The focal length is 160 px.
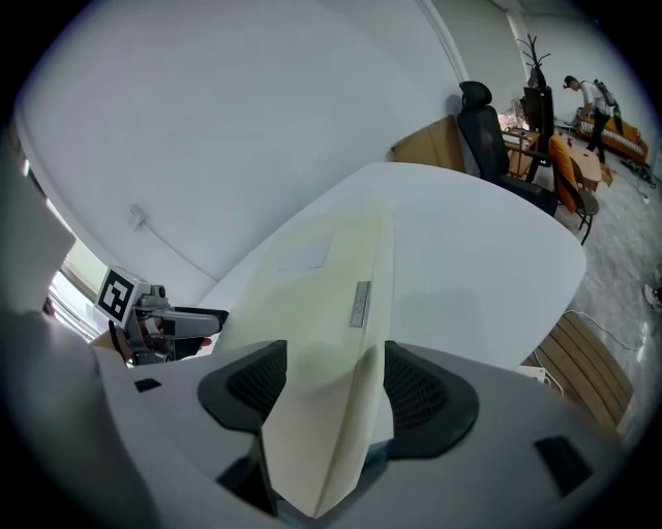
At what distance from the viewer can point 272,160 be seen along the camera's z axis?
497 millimetres

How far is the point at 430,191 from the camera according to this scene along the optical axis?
0.236m

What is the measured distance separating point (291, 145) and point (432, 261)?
61.1 centimetres

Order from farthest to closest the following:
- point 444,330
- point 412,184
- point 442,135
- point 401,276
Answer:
point 442,135 > point 412,184 > point 401,276 > point 444,330

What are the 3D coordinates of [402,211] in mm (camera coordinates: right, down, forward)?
(119, -91, 246)

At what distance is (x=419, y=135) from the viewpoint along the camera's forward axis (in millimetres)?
606

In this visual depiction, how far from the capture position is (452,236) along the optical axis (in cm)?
16.8

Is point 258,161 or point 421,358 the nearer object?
point 421,358

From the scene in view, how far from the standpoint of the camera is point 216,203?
49.9 cm

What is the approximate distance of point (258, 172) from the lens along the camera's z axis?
1.642 feet

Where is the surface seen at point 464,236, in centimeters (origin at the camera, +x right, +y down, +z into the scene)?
(16.2, -3.5, 15.7)

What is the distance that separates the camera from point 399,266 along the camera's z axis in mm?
189

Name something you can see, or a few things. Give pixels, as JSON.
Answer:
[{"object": "folder", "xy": [322, 301]}]

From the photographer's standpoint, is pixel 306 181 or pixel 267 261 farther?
pixel 306 181

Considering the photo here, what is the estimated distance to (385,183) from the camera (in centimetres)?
33.9

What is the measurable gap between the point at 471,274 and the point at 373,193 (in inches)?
10.74

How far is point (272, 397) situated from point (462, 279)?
0.190 metres
